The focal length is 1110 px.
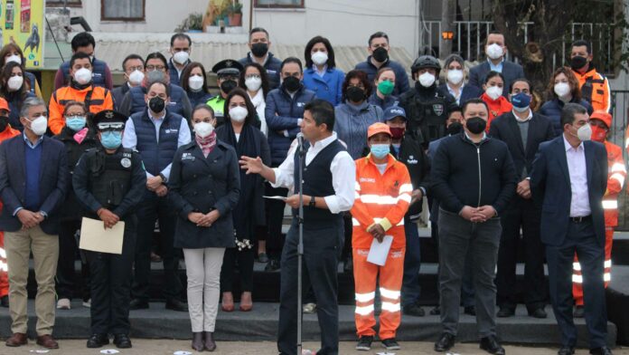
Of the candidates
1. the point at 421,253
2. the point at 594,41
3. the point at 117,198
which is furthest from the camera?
the point at 594,41

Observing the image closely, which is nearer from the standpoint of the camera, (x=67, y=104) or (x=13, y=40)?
(x=67, y=104)

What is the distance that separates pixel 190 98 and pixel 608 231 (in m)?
4.72

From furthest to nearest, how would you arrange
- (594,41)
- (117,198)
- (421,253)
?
1. (594,41)
2. (421,253)
3. (117,198)

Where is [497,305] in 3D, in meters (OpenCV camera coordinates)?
(1.87, 1.30, 11.30)

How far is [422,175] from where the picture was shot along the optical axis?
11047 millimetres

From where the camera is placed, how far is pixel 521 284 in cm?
1159

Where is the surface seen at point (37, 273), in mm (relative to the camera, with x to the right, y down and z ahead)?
(-2581, 897, 10336)

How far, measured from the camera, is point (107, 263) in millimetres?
10273

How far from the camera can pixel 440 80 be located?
13938mm

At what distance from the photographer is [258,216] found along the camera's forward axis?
1117 centimetres

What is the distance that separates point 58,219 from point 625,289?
18.2 ft

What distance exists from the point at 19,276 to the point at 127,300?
1.03 m

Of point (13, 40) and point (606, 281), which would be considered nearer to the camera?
point (606, 281)

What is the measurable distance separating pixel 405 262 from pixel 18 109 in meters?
4.42

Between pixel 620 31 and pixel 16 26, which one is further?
pixel 620 31

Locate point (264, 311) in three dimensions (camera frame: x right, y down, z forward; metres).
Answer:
(-0.50, 1.33, 11.02)

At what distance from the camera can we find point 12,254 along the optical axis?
33.9 feet

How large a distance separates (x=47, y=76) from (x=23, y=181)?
502 centimetres

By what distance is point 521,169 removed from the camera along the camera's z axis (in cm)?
1119

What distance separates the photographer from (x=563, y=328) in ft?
33.8

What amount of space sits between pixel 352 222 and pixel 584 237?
2155 mm

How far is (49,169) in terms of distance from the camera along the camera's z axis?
34.0 ft
